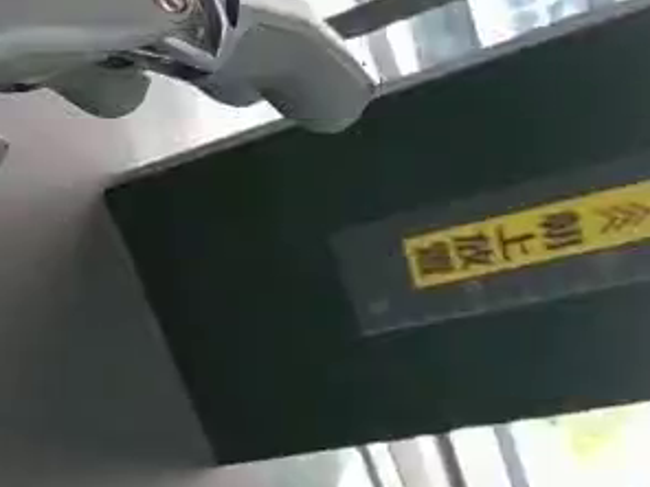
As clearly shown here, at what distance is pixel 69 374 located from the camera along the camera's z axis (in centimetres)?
37.0

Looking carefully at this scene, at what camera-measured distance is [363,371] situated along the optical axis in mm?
422

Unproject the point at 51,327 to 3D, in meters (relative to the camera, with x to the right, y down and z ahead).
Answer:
(-0.110, 0.034, 0.368)

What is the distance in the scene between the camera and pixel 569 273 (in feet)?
1.264

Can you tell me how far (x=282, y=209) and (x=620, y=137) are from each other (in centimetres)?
13.1

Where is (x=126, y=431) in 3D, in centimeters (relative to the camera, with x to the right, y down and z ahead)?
(-8.6, 8.2, 39.8)

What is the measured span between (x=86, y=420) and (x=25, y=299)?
5.7 cm

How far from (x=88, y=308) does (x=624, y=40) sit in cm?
22.7

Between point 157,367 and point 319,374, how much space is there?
0.076m

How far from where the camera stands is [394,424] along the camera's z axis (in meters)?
0.426

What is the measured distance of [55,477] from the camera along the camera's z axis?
34.4cm

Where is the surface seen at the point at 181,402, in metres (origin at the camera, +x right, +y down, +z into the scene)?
(-0.069, 0.077, 0.446)

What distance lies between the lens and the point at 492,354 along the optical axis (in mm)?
404

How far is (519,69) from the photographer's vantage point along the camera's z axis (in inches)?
14.56

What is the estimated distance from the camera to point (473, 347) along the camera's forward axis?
1.329 feet

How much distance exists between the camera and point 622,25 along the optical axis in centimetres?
35.6
